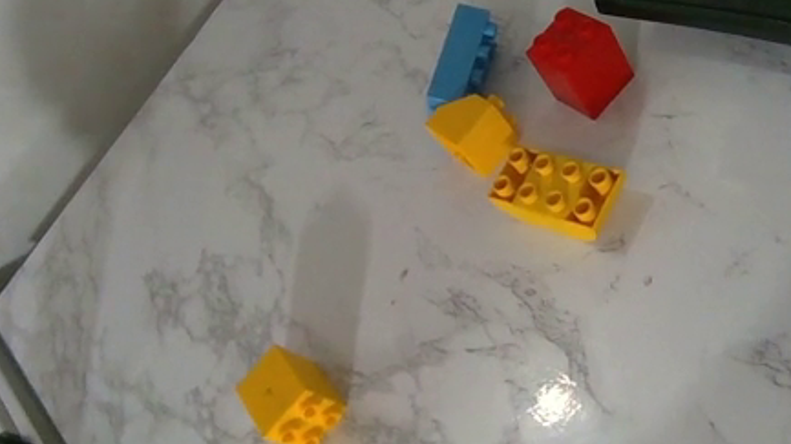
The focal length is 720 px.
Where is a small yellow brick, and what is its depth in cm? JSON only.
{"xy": [472, 128], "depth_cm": 36.2}
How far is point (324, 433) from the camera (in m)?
0.365
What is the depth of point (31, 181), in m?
0.635
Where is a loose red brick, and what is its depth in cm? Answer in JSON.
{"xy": [581, 61], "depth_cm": 34.0}
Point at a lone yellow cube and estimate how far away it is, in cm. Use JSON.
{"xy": [291, 395], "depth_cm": 34.3}
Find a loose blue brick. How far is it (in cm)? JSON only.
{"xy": [461, 53], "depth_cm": 39.1}
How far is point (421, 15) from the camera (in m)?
0.474
